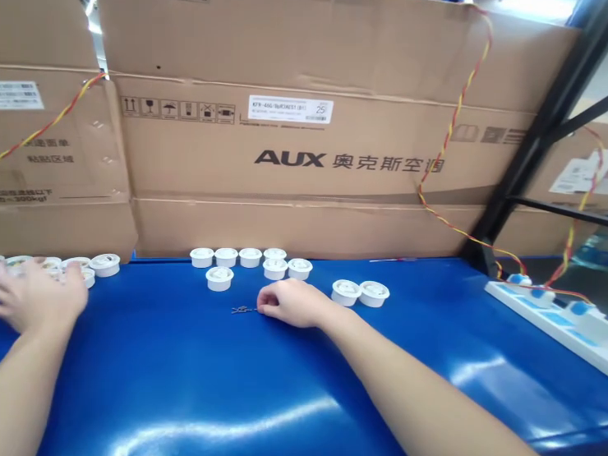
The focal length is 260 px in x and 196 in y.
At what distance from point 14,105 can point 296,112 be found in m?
0.435

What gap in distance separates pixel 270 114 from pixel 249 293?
1.371ft

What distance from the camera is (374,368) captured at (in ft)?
1.084

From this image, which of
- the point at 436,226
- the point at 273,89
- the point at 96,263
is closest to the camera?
the point at 273,89

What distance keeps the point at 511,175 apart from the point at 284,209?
19.53 inches

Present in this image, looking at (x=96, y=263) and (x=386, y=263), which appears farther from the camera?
(x=386, y=263)

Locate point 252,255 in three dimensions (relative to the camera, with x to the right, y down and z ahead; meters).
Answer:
(-0.114, 0.076, 0.563)

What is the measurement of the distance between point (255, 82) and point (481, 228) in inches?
26.25

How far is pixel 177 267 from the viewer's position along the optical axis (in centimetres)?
53.5

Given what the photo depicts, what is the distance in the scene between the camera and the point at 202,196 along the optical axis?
1.566 feet

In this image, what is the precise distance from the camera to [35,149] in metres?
0.343

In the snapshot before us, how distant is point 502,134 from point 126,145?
28.44 inches

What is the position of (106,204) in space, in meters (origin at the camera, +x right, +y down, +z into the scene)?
(-0.366, -0.054, 0.428)

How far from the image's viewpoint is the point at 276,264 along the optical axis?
0.530 meters

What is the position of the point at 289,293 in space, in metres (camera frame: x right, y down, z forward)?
(-0.025, 0.125, 0.405)

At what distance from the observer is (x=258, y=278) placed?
53.6 cm

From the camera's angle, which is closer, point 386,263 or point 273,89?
point 273,89

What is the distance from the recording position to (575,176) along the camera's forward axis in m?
0.700

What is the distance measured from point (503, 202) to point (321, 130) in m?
0.476

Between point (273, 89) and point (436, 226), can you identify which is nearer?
point (273, 89)

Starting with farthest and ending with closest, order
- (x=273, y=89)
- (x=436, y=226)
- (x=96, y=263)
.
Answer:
(x=436, y=226), (x=96, y=263), (x=273, y=89)

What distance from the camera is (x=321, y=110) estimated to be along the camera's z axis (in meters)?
0.426

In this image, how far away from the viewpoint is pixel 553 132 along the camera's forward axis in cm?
56.4
